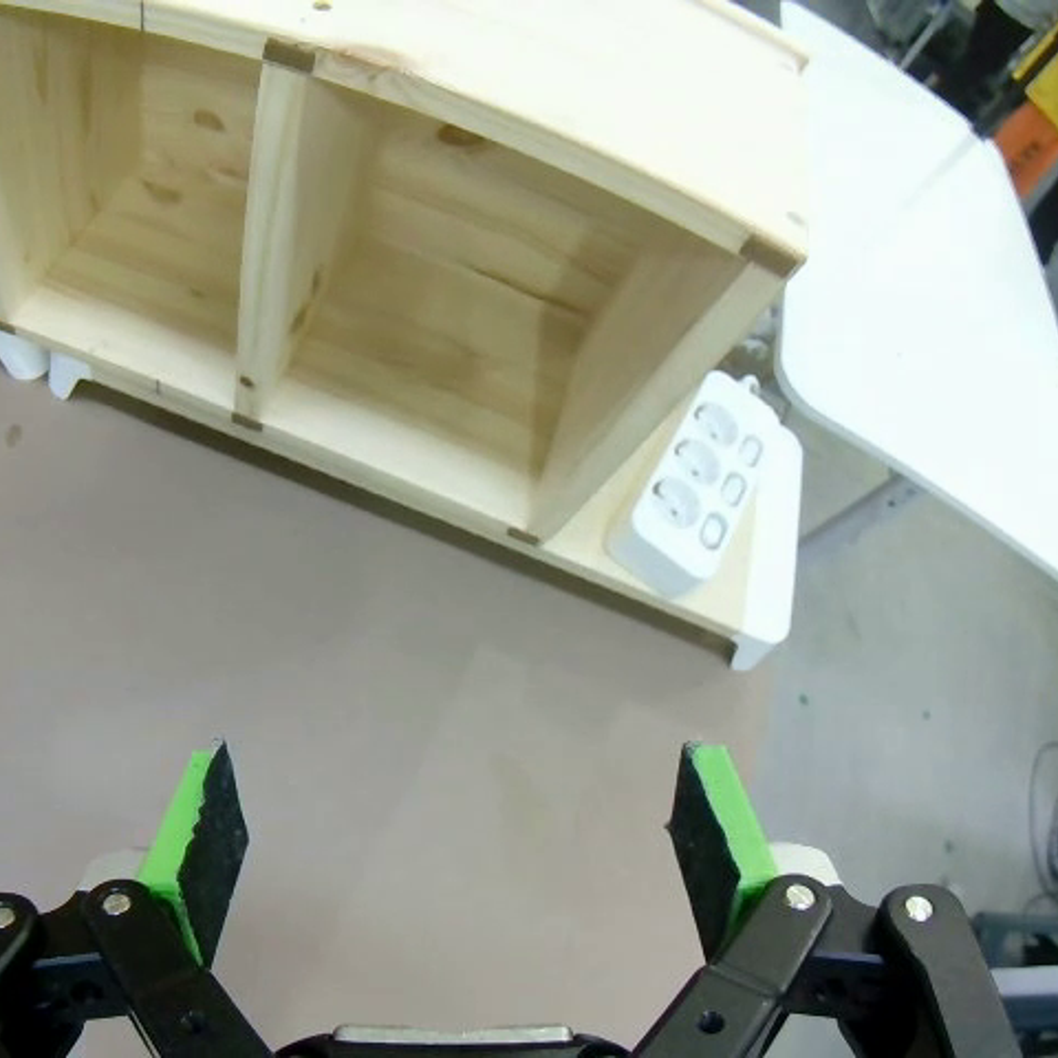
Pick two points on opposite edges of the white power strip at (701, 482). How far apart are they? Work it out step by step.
Physical size ≈ 6.8 cm
Opposite edges: (662, 458), (744, 510)
Size in pixels = √((744 - 662)² + (510 - 458)²) = 97 px
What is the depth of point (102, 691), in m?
0.462
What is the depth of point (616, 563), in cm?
53.1
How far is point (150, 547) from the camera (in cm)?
50.5
